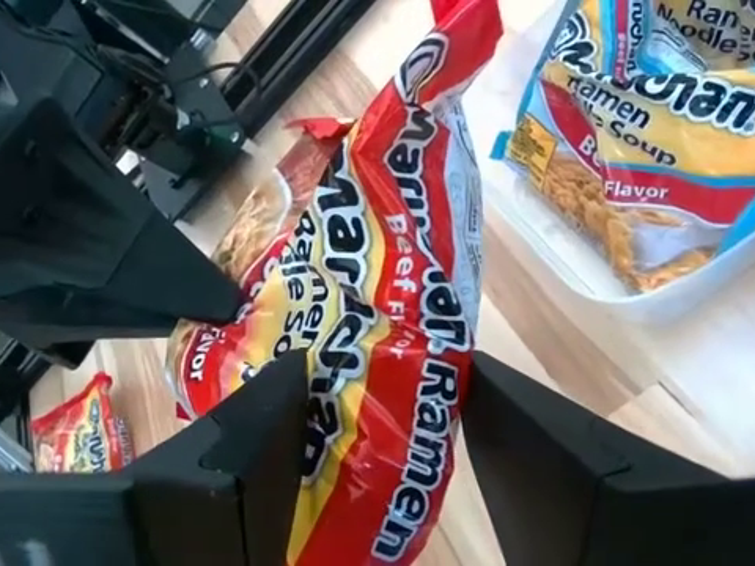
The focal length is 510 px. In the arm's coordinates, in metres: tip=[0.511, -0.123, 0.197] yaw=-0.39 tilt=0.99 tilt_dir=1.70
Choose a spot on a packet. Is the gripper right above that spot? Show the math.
Packet: at (378, 362)
Where the gripper would land: (384, 370)
Error right in the picture: about 0.008 m
Error up in the picture: about -0.003 m
Picture right, in the arm's axes = (cos(yaw), sin(yaw)) = (cos(-0.39), sin(-0.39)) = (0.925, -0.380)
Picture up, in the arm's axes = (-sin(yaw), cos(yaw)) = (0.380, 0.925)
Move = error right * picture right + error up * picture up = 0.008 * (0.925, -0.380) + (-0.003) * (0.380, 0.925) = (0.006, -0.006) m
Goal = tip + move = (0.511, -0.123) + (0.006, -0.006) = (0.517, -0.129) m
Distance to move = sqrt(0.006^2 + (-0.006)^2) = 0.008 m
Lined up (within 0.02 m)? 0.008 < 0.02, so yes
